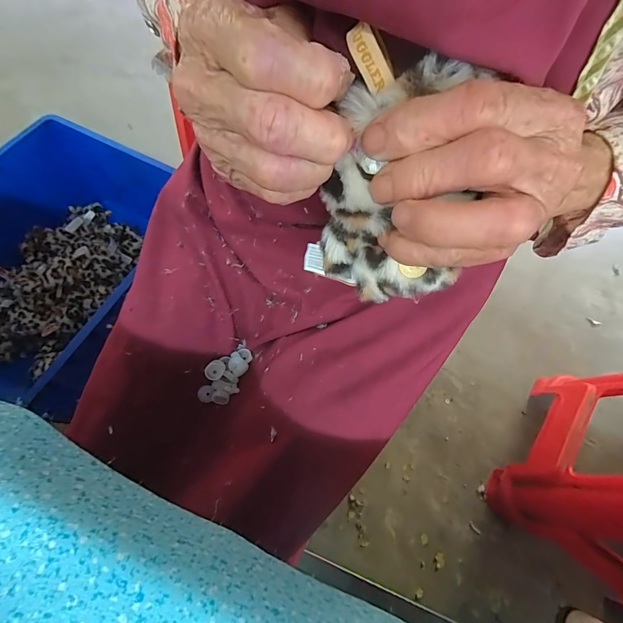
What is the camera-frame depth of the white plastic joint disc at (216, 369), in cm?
32.6
